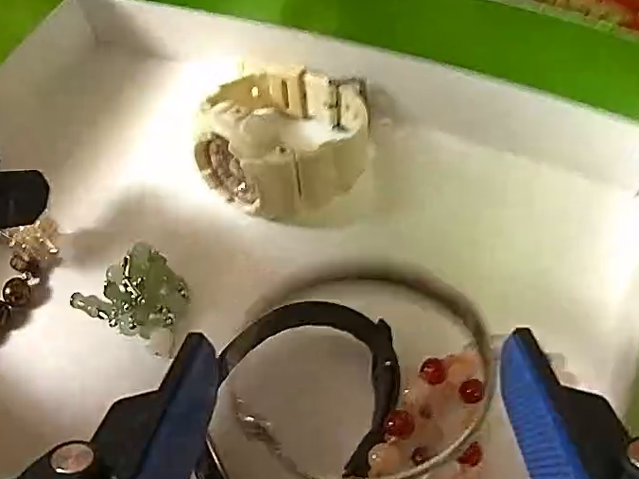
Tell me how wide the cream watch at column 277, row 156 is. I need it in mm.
62 millimetres.
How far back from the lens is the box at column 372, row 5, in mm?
187 millimetres.
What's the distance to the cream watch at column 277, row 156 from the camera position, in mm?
182 millimetres.
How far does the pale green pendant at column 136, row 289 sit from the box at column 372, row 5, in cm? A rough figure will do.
13 centimetres.
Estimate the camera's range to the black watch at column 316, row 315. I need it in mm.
168 millimetres.
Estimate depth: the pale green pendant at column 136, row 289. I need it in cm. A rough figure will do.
19 centimetres.
